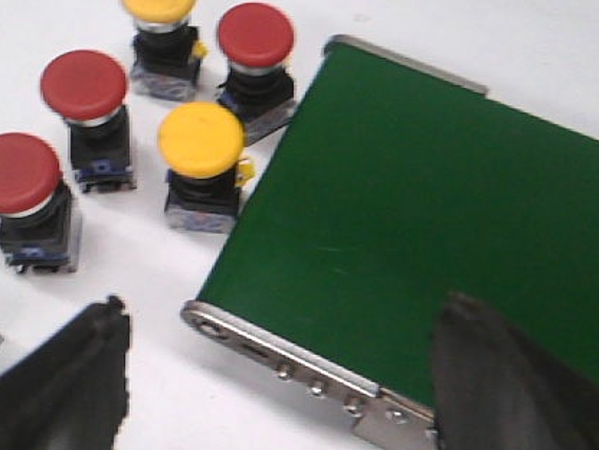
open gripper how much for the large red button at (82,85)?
3.7 centimeters
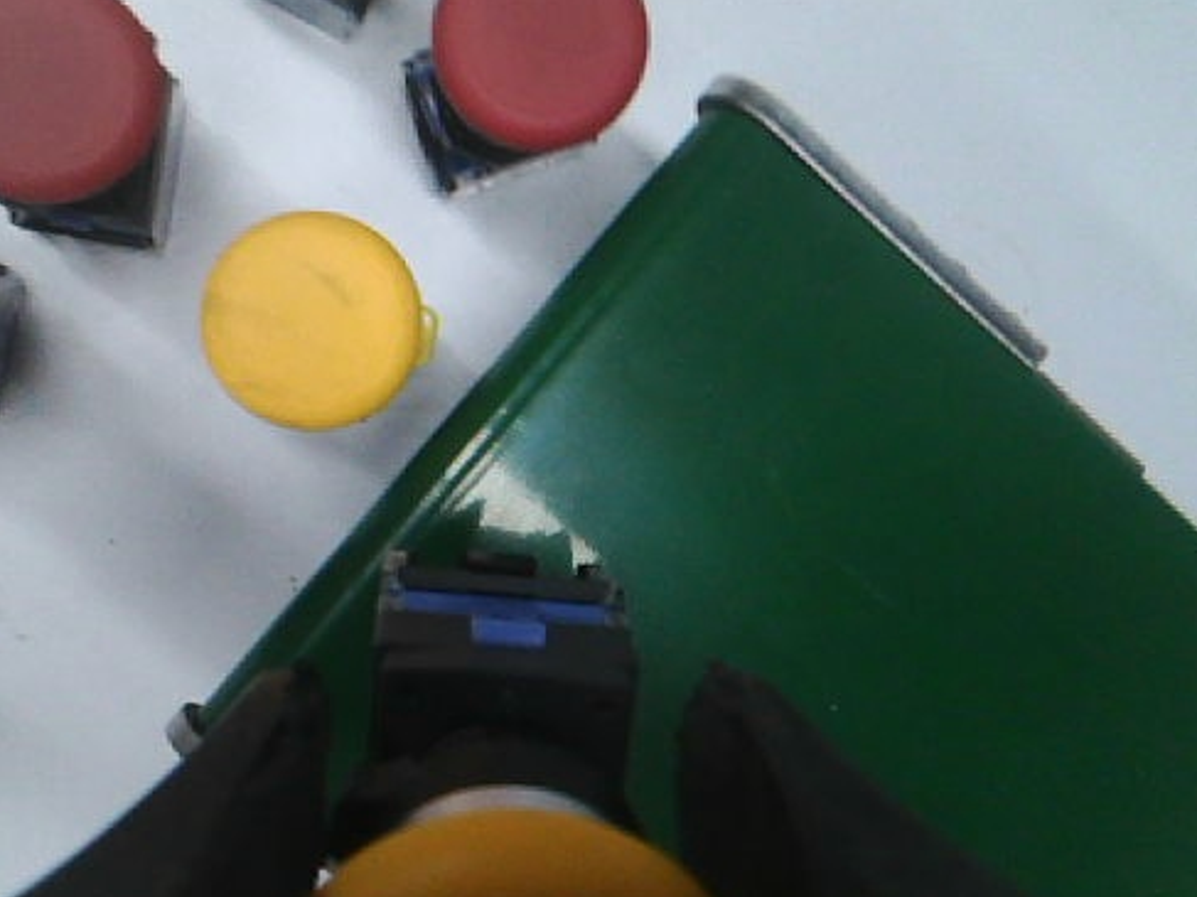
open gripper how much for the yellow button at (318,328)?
3.7 centimeters
